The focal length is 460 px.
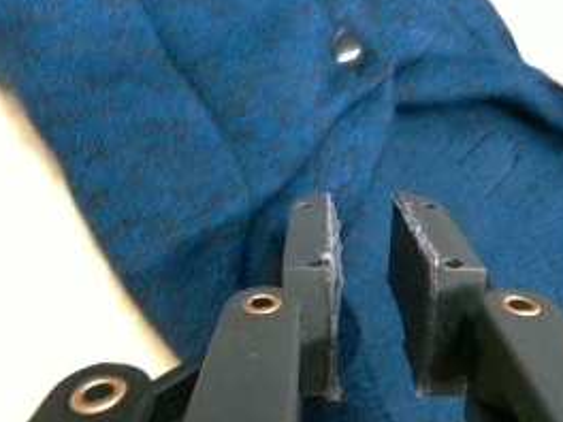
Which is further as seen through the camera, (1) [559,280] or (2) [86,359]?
(1) [559,280]

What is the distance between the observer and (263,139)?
128 mm

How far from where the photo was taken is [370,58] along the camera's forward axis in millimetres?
169

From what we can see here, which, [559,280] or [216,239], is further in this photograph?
[559,280]

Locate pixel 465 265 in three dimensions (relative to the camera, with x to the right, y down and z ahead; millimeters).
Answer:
(29, 9, 70)

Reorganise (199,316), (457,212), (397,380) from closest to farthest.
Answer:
(199,316) → (397,380) → (457,212)

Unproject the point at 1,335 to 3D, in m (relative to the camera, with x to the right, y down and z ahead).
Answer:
(-0.058, 0.026, 0.102)

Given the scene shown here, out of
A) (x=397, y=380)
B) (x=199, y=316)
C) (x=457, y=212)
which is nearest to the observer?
(x=199, y=316)

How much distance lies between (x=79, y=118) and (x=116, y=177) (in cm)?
1.6

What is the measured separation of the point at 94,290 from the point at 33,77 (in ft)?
0.15

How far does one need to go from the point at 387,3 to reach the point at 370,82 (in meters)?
0.05

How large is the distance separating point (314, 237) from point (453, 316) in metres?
0.03

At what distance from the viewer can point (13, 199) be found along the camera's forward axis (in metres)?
0.11

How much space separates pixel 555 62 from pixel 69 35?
245 millimetres

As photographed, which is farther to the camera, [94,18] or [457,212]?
[457,212]

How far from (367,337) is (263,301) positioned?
5.9 cm

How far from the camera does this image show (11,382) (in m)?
0.10

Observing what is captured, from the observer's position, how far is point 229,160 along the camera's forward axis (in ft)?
0.38

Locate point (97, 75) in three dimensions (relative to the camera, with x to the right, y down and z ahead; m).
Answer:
(-0.042, -0.031, 0.108)

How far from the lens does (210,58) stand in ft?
0.44

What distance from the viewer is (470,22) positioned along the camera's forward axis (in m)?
0.21

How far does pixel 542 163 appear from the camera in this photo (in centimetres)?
19.2

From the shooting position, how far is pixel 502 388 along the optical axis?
2.30 inches
